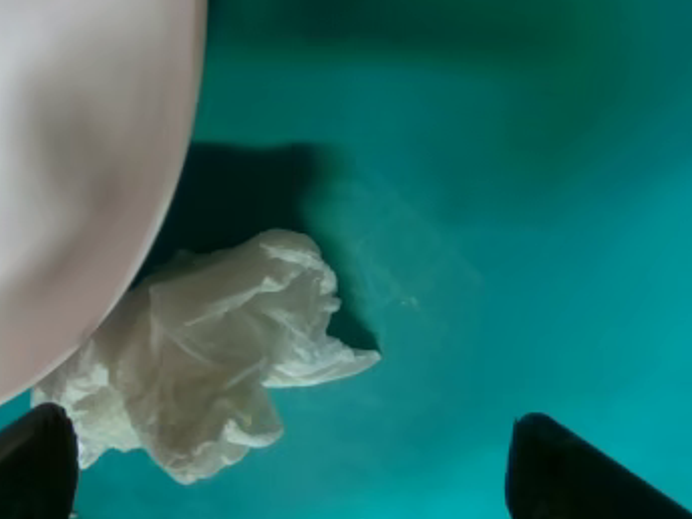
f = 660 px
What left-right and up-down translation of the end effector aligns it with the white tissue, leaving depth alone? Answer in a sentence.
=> Centering the claw on the white tissue means moving it 1.1 cm left and 1.0 cm up.
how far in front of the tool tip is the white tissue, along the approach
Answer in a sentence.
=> The approach-axis offset between the TCP and the white tissue is 1.1 cm.
